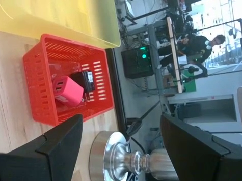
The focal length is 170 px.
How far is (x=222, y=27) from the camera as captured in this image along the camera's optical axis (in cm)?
301.8

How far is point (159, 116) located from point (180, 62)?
222.3 cm

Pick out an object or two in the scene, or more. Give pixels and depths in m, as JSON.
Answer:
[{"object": "slotted red plastic basket", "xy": [95, 75], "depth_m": 0.316}]

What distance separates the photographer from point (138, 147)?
306.6 centimetres

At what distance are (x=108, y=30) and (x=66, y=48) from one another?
0.537 ft

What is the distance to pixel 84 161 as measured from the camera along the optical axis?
304mm

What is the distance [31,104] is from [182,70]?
2.850 meters

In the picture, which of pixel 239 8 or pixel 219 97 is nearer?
pixel 239 8

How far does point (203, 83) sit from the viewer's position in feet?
12.860

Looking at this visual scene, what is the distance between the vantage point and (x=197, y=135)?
77 millimetres

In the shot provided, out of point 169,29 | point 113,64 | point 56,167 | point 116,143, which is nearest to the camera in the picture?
point 56,167

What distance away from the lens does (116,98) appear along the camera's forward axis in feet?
1.473

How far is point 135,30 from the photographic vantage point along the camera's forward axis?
9.874 feet

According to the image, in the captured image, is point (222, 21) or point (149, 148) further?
point (149, 148)

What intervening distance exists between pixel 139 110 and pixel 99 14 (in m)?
3.007

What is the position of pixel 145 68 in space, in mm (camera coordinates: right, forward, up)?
(394, 2707, 355)

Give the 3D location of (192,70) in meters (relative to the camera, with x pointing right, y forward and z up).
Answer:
(1.168, 2.815, 0.329)

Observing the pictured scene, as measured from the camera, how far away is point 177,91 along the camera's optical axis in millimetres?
2818
